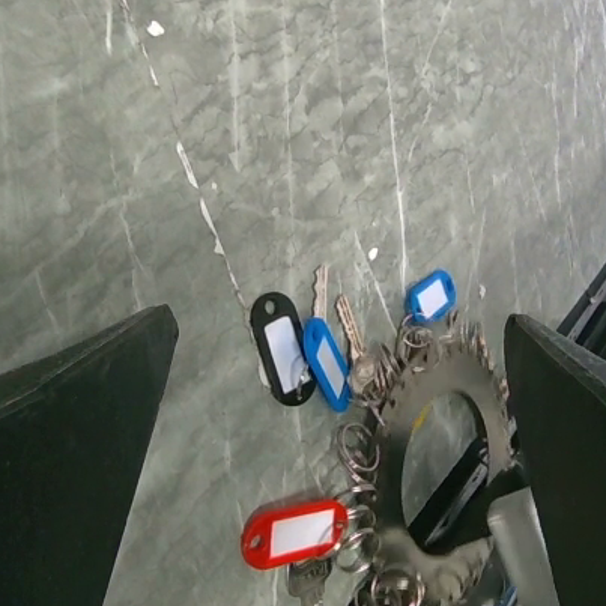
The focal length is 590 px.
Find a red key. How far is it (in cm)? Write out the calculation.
Location: (295, 534)
Opposite edges: (288, 507), (301, 560)
Apparent size = √((301 − 288)² + (560 − 507)²) = 55 px
Actual size ≈ 2.3 cm
Distance from the camera = focal length × actual size / apparent size = 590 × 2.3 / 55 = 24.7 cm
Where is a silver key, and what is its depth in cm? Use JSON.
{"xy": [306, 576], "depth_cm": 24.5}
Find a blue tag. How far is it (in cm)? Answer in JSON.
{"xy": [328, 366], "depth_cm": 25.7}
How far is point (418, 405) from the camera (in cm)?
31.1
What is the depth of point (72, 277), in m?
0.187
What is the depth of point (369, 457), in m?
0.278
